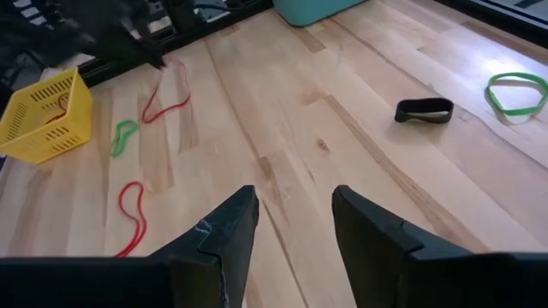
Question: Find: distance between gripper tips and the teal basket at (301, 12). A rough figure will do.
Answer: Approximately 42 centimeters.

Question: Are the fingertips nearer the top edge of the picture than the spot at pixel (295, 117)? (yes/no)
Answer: No.

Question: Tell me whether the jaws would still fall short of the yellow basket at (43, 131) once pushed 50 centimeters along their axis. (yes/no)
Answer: No.

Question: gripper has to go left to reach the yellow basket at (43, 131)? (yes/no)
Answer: Yes.

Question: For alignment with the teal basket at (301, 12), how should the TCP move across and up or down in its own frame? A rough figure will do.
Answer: Right: 4 centimeters and up: 11 centimeters.

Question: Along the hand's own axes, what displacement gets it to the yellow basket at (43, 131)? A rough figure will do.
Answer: Left: 32 centimeters, down: 5 centimeters and forward: 27 centimeters.

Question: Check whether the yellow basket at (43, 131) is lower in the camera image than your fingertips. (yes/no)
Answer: No.

